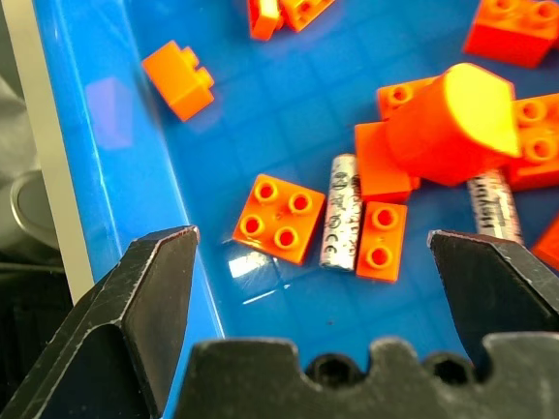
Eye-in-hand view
If the square orange brick located at 278,218 started tipping sideways toward the narrower orange brick located at 382,242, which side of the square orange brick located at 278,218, right or left as the camera sees it, would need a brace?
right

Would the claim 'the narrower orange brick located at 382,242 sits to the left of the square orange brick located at 278,218 from the camera's view' be a mistake?
yes

